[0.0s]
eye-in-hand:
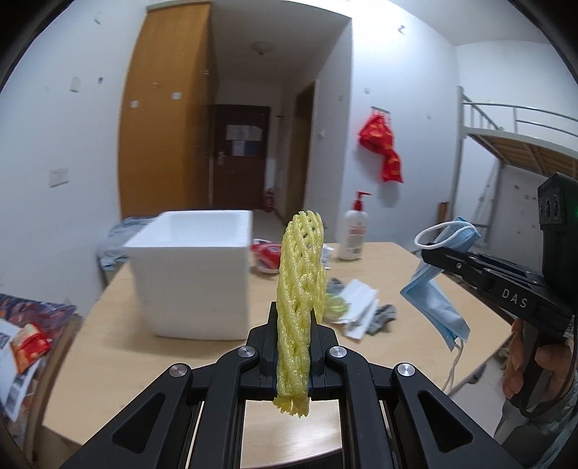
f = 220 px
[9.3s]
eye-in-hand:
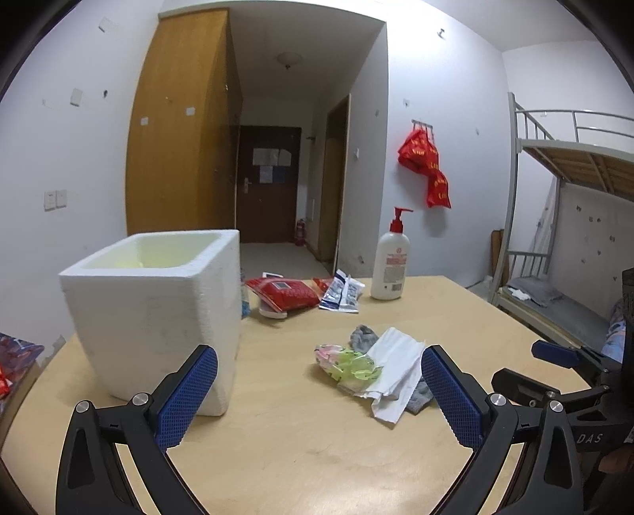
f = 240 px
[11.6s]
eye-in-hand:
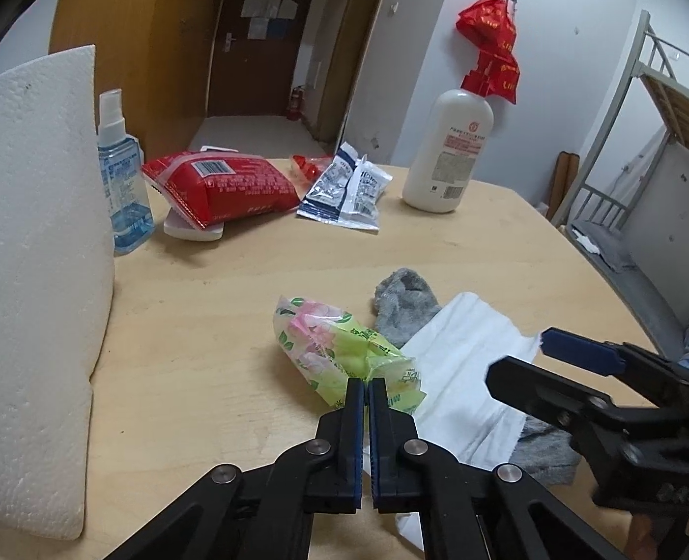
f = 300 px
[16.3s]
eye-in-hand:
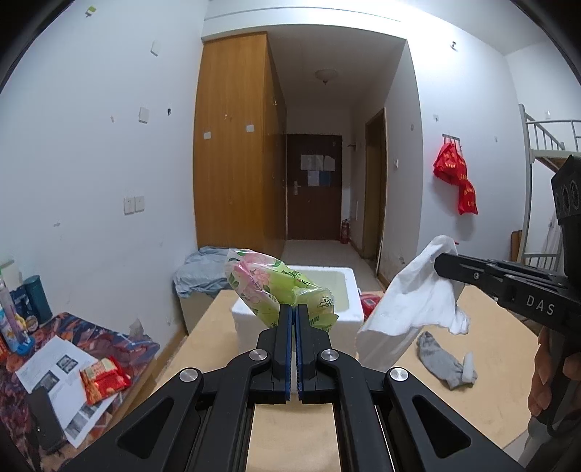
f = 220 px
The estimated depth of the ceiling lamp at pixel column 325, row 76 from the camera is 2.17 metres.
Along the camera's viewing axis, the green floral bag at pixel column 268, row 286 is 0.13 metres out.
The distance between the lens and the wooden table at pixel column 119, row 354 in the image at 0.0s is 0.24 metres.
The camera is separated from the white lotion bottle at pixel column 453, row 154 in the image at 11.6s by 0.28 metres.
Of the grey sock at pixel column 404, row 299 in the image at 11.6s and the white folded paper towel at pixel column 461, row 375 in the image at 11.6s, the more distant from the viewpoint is the grey sock.
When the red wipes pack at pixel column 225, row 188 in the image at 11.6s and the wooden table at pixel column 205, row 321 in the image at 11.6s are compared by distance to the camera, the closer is the wooden table.
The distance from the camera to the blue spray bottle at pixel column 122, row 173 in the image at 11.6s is 0.17 metres.
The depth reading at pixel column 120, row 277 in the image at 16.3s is 0.87 metres.
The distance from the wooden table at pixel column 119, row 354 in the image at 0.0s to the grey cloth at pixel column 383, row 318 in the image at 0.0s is 0.45 metres.
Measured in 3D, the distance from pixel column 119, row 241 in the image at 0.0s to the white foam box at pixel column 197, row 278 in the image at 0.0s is 1.38 metres.
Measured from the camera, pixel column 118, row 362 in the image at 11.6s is 0.13 metres away.
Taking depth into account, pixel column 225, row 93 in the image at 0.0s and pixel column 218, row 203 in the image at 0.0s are 2.15 metres apart.
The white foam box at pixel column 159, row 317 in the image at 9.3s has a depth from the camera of 0.16 metres.
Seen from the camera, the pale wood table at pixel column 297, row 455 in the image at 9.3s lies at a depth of 0.18 metres.
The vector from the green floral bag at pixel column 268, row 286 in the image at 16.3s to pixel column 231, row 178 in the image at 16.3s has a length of 1.69 metres.
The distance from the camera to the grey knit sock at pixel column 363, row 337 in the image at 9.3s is 0.34 metres.
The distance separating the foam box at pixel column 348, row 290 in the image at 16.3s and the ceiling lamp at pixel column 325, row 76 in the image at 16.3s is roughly 2.97 metres.
